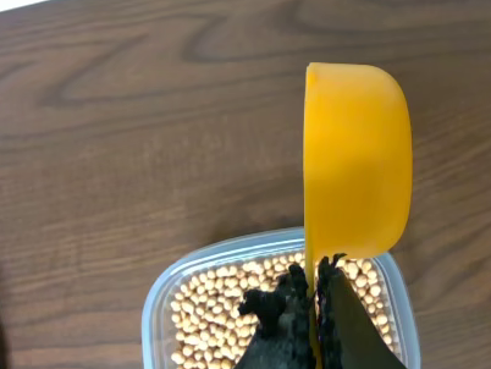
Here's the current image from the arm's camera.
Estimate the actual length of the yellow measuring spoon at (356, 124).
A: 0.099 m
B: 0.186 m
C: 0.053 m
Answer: C
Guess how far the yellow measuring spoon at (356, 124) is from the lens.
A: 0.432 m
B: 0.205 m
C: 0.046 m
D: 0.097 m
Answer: D
